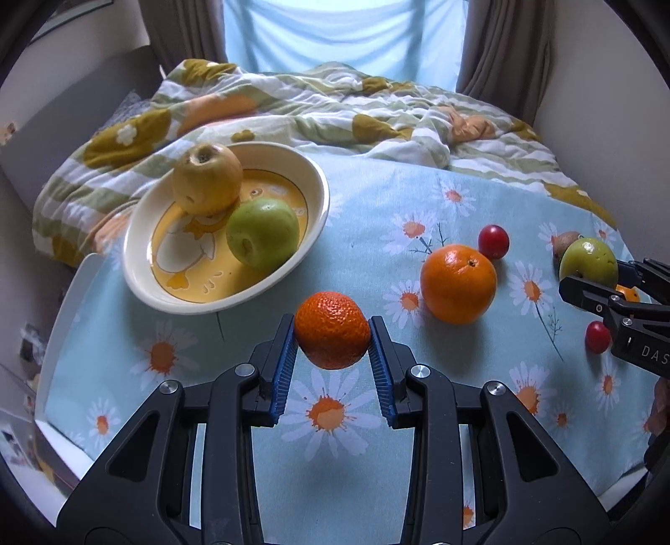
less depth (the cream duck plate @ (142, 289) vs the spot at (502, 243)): The cream duck plate @ (142, 289)
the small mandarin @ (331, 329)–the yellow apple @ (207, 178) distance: 17.2 cm
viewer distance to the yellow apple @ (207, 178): 19.5 cm
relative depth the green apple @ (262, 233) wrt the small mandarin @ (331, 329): 6.3 cm
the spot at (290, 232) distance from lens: 17.3 cm
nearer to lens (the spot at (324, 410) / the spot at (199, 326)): The spot at (324, 410)
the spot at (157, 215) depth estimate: 22.8 cm
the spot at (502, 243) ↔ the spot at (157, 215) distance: 34.2 cm
